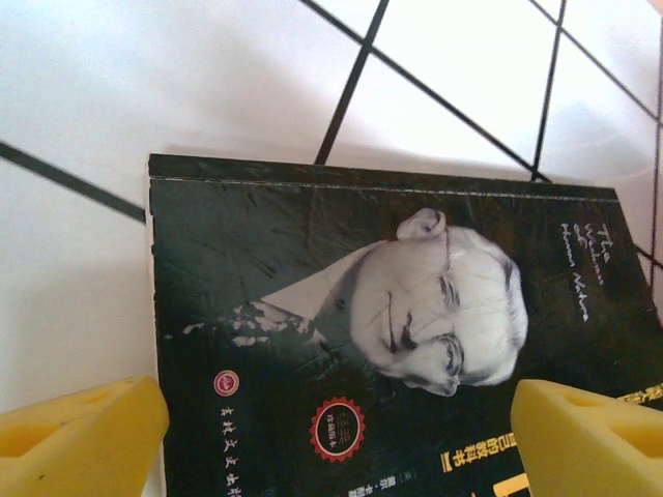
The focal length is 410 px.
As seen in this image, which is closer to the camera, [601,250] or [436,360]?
[436,360]

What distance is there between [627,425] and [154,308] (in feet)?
0.322

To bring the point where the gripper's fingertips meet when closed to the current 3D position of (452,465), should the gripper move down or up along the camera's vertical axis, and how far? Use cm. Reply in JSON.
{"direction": "down", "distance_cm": 2.9}

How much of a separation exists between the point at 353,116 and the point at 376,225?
4.7 centimetres

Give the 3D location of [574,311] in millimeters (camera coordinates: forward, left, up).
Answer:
(160, -97, -24)

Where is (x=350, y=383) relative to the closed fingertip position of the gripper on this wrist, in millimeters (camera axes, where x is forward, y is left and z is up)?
(19, -4, -2)

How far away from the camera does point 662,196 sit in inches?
9.65

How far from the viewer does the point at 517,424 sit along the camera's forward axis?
0.092m

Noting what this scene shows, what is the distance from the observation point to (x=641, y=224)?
8.99 inches

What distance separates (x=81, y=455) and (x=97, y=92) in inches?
3.65

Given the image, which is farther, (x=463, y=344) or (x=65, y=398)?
(x=463, y=344)

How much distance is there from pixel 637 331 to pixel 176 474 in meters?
0.187

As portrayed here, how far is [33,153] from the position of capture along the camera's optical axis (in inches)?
4.03

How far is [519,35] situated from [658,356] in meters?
0.166

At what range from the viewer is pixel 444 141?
0.556ft

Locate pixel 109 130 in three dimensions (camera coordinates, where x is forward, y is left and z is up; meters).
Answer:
(0.111, 0.060, 0.033)

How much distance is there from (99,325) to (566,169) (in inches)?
8.40

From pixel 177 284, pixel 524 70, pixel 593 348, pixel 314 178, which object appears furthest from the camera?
pixel 524 70

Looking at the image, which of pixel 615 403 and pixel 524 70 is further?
pixel 524 70

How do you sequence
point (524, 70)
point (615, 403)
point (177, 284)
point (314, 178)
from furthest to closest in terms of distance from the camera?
point (524, 70) → point (314, 178) → point (177, 284) → point (615, 403)

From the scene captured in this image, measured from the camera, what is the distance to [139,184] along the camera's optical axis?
0.112m

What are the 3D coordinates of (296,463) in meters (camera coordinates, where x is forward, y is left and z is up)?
(0.101, 0.008, -0.053)

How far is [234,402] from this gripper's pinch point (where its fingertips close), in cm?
2.5

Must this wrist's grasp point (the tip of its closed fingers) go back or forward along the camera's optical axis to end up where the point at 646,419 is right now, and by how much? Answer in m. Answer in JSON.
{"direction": "back", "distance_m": 0.022}

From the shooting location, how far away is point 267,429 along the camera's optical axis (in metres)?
0.100

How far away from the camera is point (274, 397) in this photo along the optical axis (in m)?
0.103

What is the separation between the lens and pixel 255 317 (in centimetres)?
10.5
